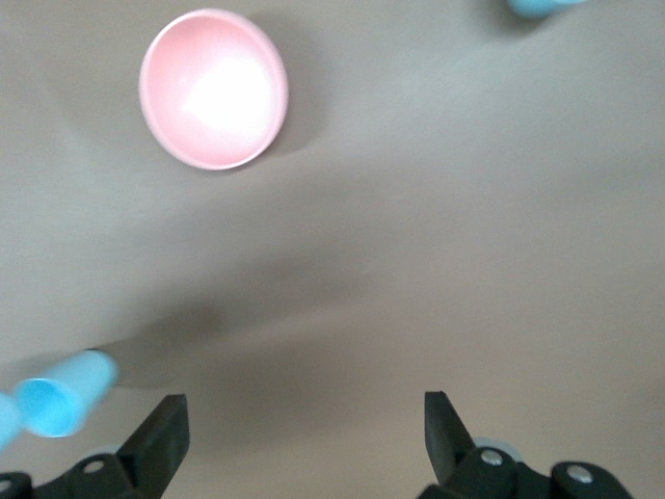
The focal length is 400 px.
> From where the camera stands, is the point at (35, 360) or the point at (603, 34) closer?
the point at (603, 34)
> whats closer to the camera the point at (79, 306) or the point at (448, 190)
the point at (448, 190)
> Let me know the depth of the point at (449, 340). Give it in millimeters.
462 millimeters
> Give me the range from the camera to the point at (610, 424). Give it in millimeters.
471 millimeters
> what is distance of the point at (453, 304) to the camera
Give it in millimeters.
449 millimeters
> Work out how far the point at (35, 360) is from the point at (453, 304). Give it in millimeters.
542 millimeters
